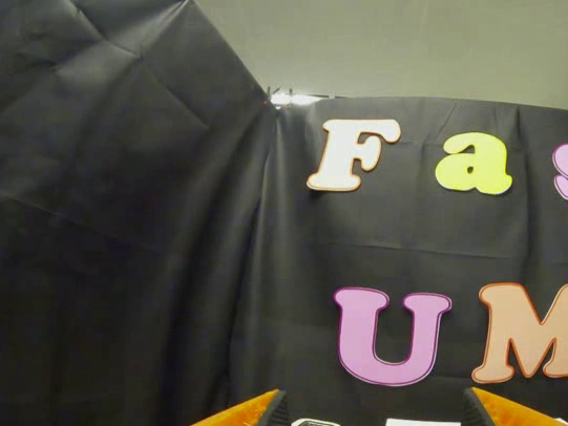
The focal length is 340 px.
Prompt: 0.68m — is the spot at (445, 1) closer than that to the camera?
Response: No.

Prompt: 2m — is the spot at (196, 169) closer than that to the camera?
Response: Yes.

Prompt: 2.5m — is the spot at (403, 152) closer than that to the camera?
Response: Yes.

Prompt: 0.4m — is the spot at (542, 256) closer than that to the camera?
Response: No.

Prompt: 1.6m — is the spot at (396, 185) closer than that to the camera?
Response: Yes.

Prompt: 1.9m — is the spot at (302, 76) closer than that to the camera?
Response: No.

